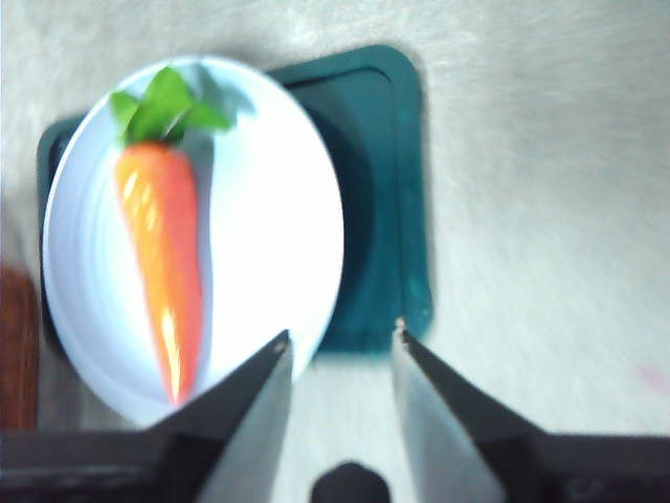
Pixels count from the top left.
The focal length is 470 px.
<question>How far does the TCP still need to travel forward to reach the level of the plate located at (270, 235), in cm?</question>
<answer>about 13.5 centimeters</answer>
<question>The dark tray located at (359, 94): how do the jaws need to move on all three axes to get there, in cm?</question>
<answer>0.7 centimeters right, then 5.9 centimeters up, then 14.4 centimeters forward</answer>
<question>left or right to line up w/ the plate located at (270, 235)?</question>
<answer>left</answer>
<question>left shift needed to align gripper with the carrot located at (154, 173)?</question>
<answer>yes</answer>
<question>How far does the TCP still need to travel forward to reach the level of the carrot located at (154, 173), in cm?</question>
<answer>about 13.0 centimeters</answer>
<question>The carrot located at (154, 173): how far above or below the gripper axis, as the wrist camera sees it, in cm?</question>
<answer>2.2 centimeters up</answer>
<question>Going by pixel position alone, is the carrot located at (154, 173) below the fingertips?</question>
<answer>no</answer>
